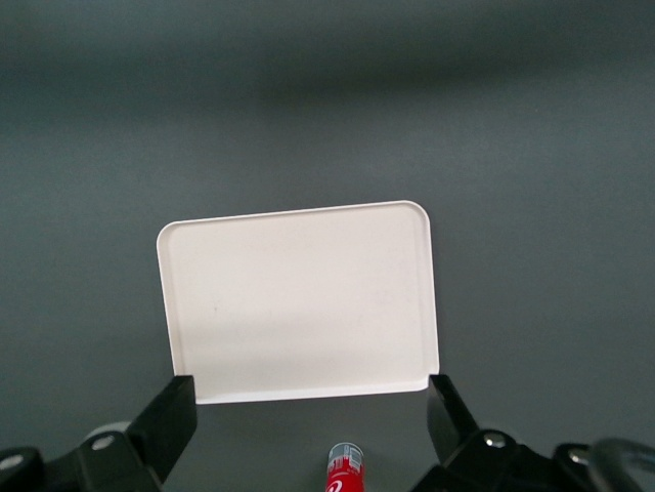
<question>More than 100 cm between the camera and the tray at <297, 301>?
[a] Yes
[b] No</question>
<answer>b</answer>
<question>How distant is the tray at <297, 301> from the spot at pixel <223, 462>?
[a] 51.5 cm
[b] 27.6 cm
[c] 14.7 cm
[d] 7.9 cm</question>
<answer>b</answer>
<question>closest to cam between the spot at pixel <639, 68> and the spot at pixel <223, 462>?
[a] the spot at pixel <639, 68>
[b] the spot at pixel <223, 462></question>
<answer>a</answer>
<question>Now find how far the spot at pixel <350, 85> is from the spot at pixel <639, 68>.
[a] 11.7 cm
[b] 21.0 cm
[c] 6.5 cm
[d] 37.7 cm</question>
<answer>d</answer>
